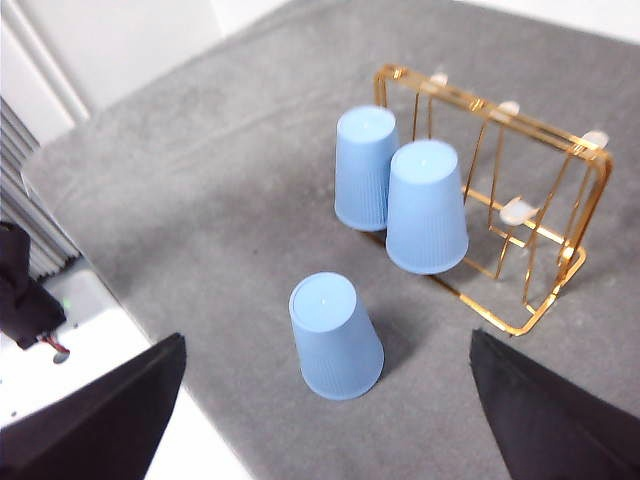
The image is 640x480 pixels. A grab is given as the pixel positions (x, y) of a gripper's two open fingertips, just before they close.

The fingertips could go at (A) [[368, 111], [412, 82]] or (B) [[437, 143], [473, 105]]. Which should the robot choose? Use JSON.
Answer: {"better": "B", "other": "off_balance"}

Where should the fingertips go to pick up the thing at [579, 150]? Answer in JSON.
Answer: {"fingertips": [[463, 139], [480, 122]]}

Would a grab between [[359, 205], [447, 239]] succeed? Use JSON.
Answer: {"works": false, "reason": "misses"}

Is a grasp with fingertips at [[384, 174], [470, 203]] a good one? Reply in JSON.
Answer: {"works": true}

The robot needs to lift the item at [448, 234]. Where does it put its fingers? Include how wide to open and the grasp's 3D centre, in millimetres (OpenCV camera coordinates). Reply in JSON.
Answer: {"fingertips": [[378, 196], [472, 194]], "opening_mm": 82, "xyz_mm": [86, -39, 404]}

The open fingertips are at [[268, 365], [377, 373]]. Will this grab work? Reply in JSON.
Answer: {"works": false, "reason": "slips"}

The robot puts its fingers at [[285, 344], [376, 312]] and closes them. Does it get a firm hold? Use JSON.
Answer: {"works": true}

